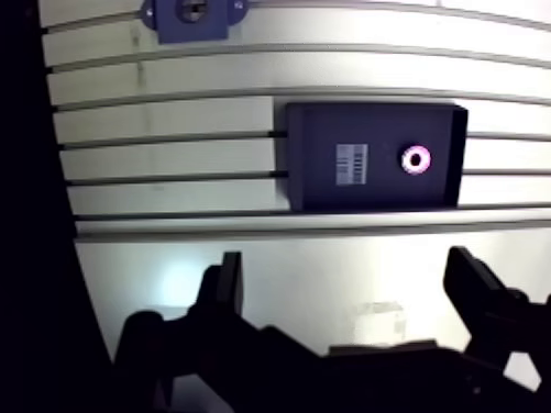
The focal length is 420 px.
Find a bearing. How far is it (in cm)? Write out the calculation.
Position in the image: (415, 159)
Edge pixels: (415, 145), (415, 174)
Size in pixels = 174 - 145 = 29 px
True size ≈ 3.4 cm
Distance = focal length · true size / size in pixels = 420 · 3.4 / 29 = 49.2 cm
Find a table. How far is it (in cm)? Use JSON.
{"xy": [172, 120], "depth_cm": 47.4}
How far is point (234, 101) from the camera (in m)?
0.466
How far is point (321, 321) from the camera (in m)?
0.589
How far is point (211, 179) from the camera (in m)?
0.508
